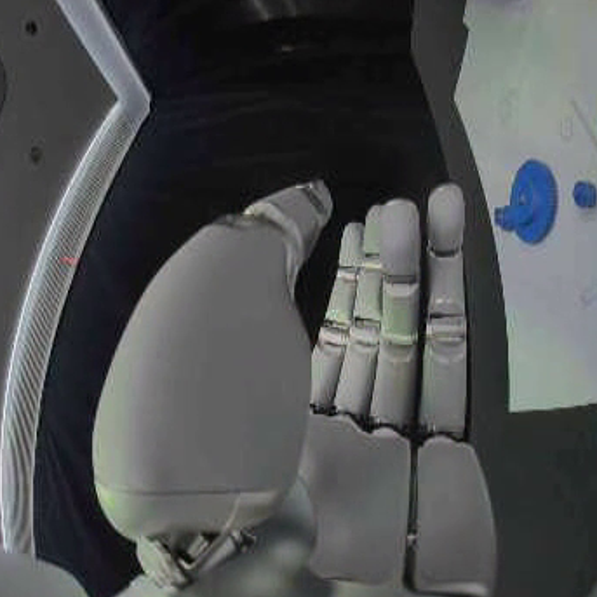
Q1. What's the distance to pixel 82,178 from the camera position?
A1. 93.5 centimetres

Q2. depth from camera for pixel 124,249
A2. 96.1 centimetres

Q3. Say whether pixel 444,107 is located less than 10 centimetres from the camera that shot this.
A3. No

Q4. I want the one farther from the camera, pixel 141,107 or pixel 239,98.
A4. Pixel 141,107

Q5. Give the 3D distance separating pixel 82,178 and pixel 124,249.
A5. 52.4 centimetres

Q6. Roughly how far is pixel 444,107 from pixel 239,98 in the actual scene?
A6. 102.3 centimetres

Q7. What's the depth to pixel 218,108?
A7. 103.6 centimetres

Q8. Camera distance of pixel 169,84?
A8. 118.9 centimetres

